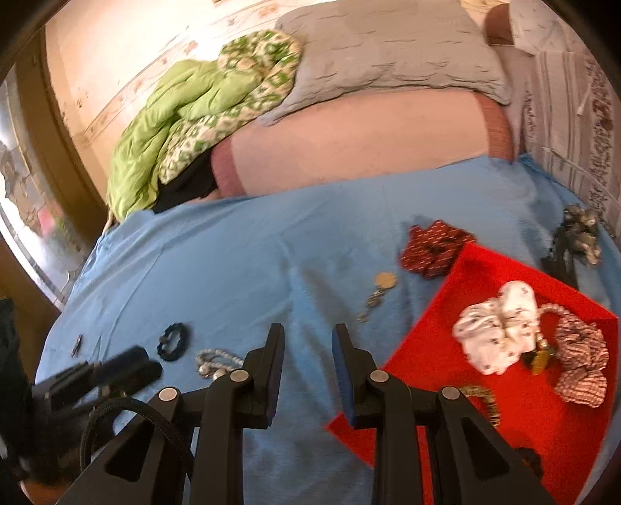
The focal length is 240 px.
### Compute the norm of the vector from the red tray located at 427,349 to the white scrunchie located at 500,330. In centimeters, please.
7.0

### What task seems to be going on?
The gripper seems to be sorting hair accessories and jewellery into a container.

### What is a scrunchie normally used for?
It is used to tie back hair.

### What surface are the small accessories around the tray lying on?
They are lying on a blue cloth.

